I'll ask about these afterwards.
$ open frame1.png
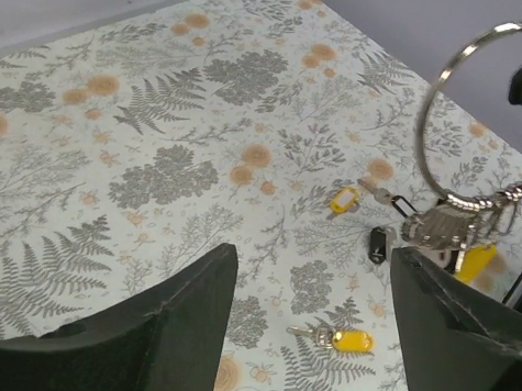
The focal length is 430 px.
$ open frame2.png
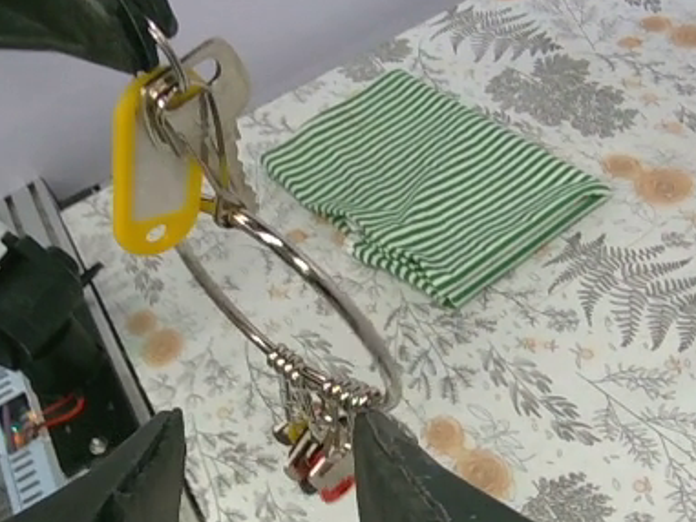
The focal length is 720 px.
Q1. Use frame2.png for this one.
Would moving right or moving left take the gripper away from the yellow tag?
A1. Right.

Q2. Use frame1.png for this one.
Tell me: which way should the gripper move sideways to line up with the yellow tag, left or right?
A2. Right.

